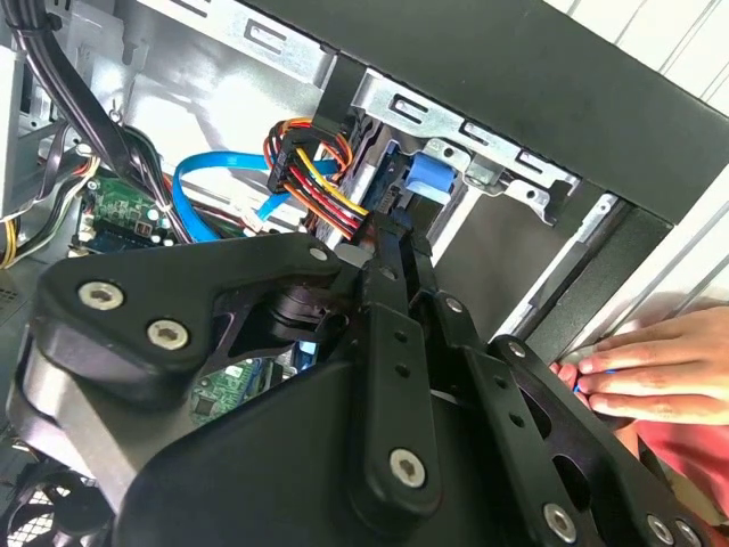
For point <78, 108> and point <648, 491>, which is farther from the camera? That's point <78, 108>.
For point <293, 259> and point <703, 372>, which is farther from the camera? That's point <703, 372>.
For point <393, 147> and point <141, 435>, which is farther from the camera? That's point <393, 147>.
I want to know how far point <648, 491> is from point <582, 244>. About 4 inches.
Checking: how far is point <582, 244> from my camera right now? Its depth is about 7 inches.
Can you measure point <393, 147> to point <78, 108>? Looks like 5 inches.
